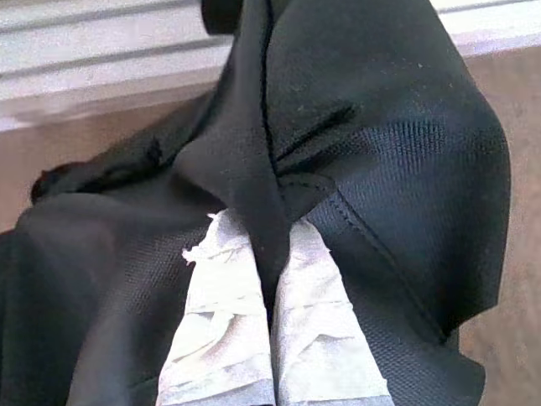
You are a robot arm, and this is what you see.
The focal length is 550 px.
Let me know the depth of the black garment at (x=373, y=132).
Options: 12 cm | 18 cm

12 cm

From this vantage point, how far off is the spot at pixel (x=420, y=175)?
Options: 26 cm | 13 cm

13 cm

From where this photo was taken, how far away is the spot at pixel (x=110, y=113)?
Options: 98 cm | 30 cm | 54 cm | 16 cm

54 cm

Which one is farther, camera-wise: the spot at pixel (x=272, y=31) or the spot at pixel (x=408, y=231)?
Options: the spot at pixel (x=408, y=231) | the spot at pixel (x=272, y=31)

the spot at pixel (x=272, y=31)

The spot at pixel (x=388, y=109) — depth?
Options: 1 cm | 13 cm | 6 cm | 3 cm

13 cm

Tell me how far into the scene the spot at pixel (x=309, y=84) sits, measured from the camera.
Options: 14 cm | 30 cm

14 cm

